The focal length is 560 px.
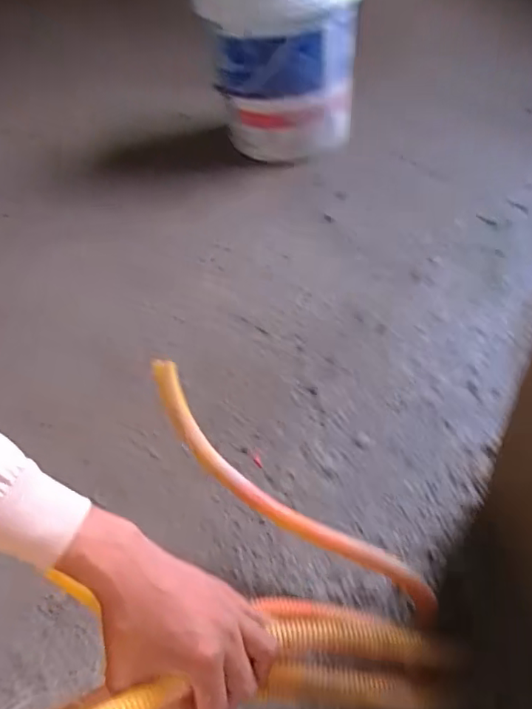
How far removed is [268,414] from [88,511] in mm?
362

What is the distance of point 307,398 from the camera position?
2.463 ft

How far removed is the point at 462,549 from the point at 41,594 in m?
0.441

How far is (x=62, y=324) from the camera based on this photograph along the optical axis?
3.141ft

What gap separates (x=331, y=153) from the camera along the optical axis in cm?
112.0

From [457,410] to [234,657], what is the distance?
0.432m

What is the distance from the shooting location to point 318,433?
2.320ft

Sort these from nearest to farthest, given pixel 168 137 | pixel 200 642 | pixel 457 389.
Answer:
1. pixel 200 642
2. pixel 457 389
3. pixel 168 137

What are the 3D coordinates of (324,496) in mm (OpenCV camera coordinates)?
(69, 165, 644)

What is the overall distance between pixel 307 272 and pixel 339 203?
0.655 ft

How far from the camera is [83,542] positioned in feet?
1.240

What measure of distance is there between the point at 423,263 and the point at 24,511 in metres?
0.714

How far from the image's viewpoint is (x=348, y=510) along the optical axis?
0.627m

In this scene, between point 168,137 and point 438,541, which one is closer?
point 438,541

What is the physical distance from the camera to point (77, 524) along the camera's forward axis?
38.3 centimetres

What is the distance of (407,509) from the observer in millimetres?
615

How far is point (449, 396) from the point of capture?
0.711 metres

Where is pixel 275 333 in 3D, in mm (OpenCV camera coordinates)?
(15, -31, 846)

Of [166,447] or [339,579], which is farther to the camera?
[166,447]

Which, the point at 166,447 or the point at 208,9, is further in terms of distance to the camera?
the point at 208,9

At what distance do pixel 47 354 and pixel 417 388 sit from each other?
56.5 centimetres

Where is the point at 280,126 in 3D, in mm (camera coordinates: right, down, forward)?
(31, -452, 1141)

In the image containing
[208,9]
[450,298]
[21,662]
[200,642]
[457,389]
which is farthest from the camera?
[208,9]
